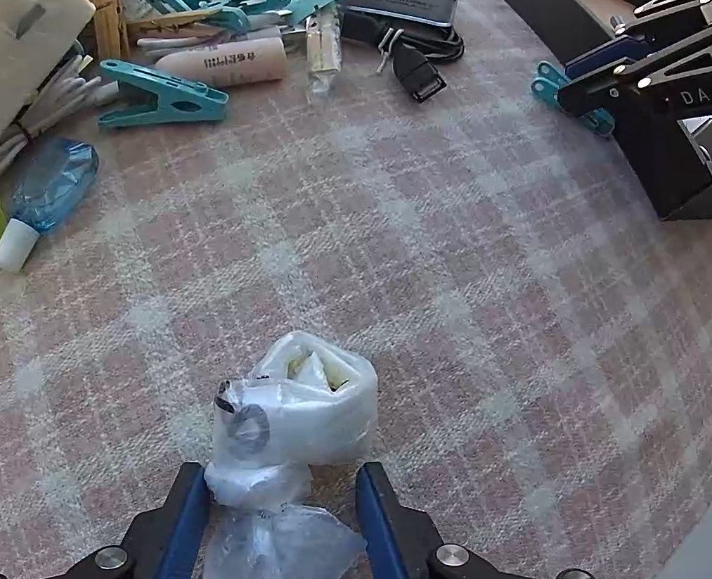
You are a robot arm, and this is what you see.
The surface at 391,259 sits 15.2 cm from the camera.
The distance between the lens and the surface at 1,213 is 12.1 cm.
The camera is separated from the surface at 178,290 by 13.3 cm.
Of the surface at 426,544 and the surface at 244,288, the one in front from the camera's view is the surface at 426,544.
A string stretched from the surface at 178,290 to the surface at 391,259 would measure 7.3 cm.
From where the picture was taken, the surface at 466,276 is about 15.7 cm away.
